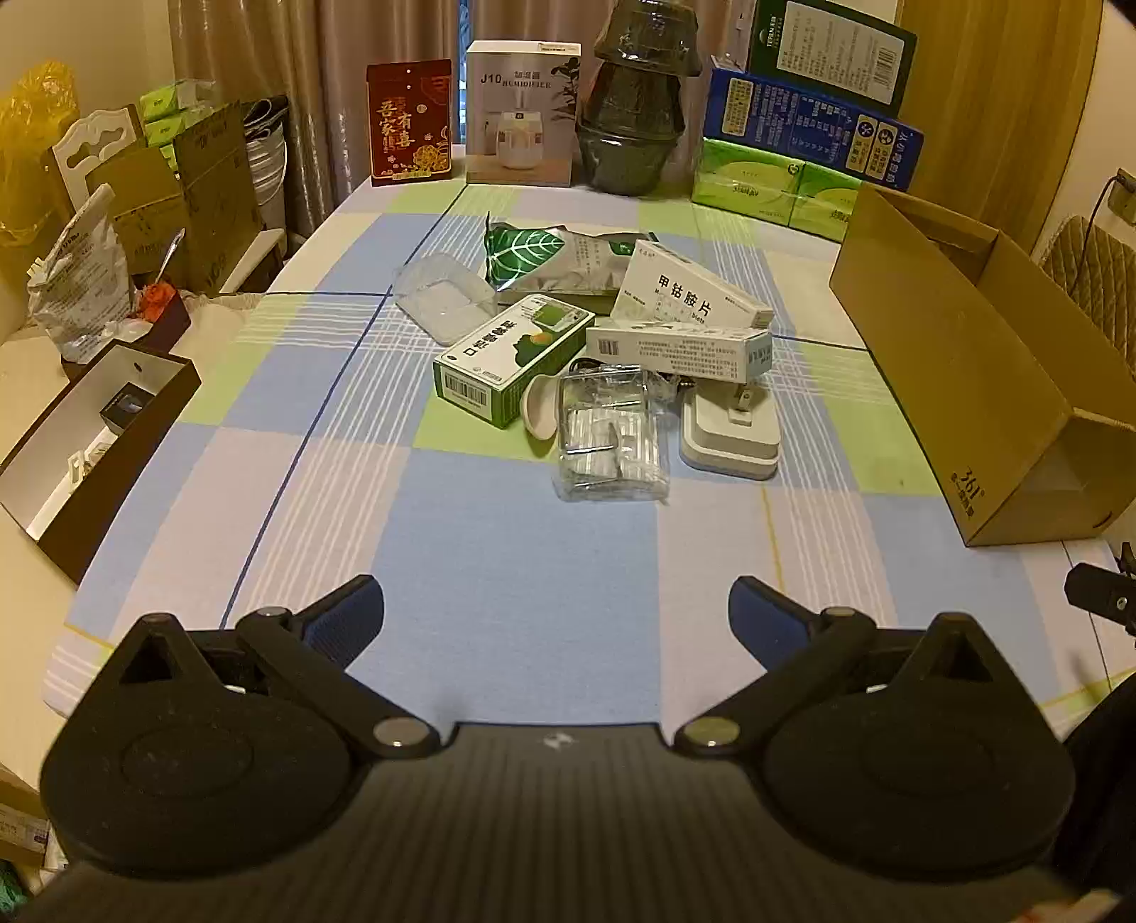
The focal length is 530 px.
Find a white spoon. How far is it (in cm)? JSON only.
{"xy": [539, 412], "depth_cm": 32.3}
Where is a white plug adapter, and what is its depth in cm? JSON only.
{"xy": [731, 433], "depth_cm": 30.1}
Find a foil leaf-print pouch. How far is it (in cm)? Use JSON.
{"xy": [560, 258], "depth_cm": 39.2}
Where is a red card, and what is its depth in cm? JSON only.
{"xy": [410, 120], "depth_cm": 53.0}
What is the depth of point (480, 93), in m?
0.51
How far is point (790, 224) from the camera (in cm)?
58.8
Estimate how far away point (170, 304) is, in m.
0.78
